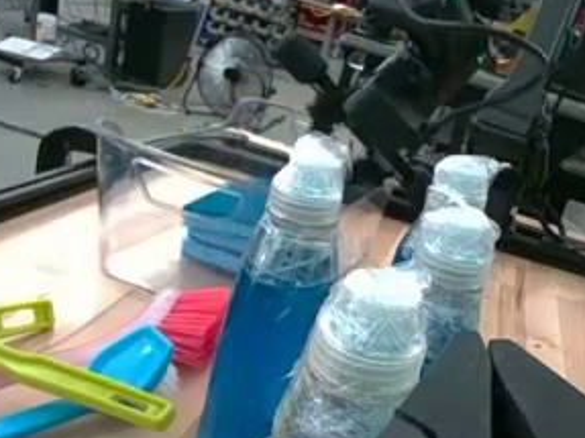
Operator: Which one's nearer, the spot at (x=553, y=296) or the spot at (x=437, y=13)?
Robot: Looks like the spot at (x=437, y=13).
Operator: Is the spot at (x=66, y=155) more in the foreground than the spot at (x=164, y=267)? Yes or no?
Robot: no
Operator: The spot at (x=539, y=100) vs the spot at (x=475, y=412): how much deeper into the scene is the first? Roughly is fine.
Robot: 60 cm behind.
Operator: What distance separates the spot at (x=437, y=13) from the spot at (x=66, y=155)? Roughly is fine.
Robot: Just about 41 cm.
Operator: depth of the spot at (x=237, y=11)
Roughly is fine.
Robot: 384 cm from the camera.
